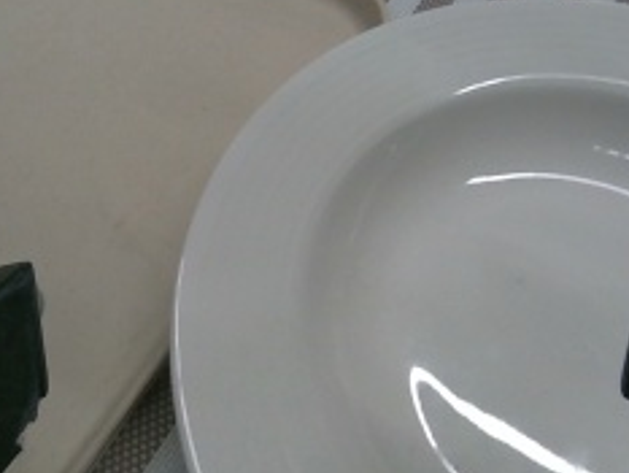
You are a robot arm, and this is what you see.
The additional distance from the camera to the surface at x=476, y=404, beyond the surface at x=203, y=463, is 3.6 centimeters.
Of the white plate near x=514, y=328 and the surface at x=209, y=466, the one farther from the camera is the white plate near x=514, y=328.
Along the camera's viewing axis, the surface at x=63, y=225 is 17.9 centimeters out.
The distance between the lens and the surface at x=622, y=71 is 18.4 centimeters.
